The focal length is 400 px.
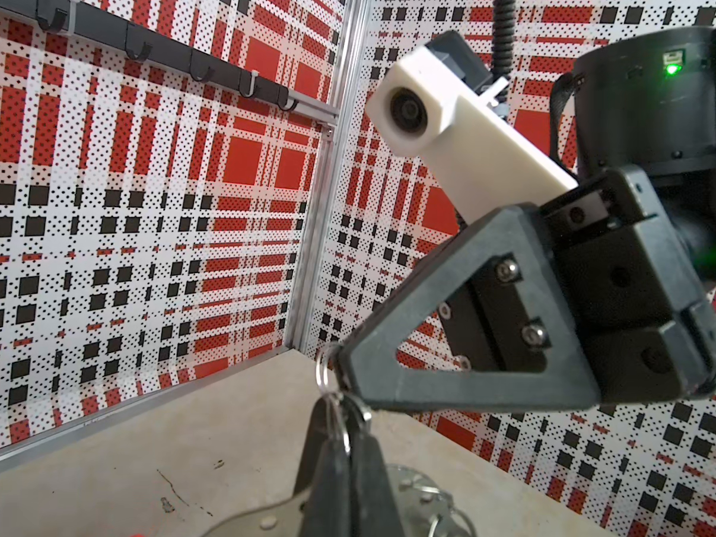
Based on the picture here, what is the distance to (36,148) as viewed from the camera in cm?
41.2

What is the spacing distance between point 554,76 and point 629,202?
57.3 cm

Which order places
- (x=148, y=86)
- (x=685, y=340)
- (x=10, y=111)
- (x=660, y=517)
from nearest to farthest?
1. (x=685, y=340)
2. (x=10, y=111)
3. (x=148, y=86)
4. (x=660, y=517)

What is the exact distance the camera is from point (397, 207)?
0.751 metres

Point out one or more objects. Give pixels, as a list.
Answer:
- tiny silver ring (322, 368)

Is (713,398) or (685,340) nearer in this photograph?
(685,340)

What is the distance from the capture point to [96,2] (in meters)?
0.400

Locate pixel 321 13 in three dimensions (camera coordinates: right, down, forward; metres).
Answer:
(-0.065, -0.422, 0.674)

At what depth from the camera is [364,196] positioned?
2.571 ft

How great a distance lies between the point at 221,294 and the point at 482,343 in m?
0.633

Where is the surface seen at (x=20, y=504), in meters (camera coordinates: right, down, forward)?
(-0.336, 0.217, 0.411)

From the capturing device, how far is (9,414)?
1.623 feet

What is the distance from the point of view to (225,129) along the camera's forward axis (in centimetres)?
59.5

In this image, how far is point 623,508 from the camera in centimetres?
62.0

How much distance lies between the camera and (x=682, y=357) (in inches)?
4.50

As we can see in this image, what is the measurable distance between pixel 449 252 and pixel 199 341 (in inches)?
26.05

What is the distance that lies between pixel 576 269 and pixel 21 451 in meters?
0.600

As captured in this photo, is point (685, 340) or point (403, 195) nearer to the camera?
point (685, 340)
